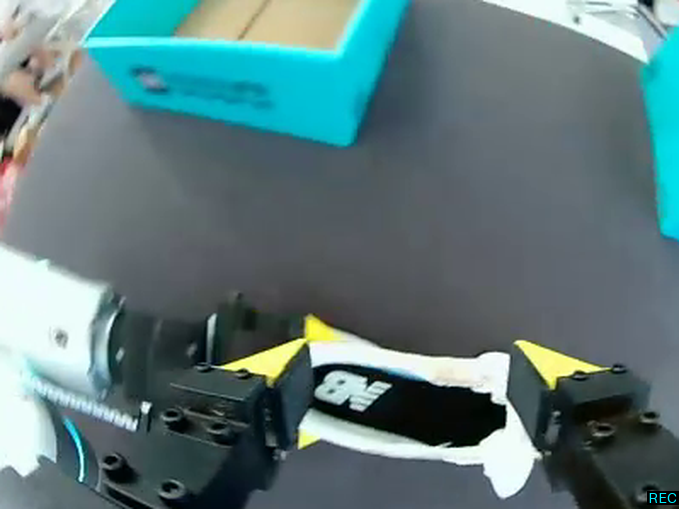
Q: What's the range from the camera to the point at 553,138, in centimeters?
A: 36.6 cm
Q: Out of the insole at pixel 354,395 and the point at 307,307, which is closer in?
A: the insole at pixel 354,395
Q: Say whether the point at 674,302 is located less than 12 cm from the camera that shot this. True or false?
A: false
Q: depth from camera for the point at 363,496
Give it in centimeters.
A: 30.8 cm
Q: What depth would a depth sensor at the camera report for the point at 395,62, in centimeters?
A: 41.0 cm
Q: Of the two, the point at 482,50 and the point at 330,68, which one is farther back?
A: the point at 482,50
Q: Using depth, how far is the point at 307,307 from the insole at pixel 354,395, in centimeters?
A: 10.1 cm
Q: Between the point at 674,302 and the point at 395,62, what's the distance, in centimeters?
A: 48.7 cm
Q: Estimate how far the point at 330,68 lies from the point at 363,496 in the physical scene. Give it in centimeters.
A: 40.1 cm
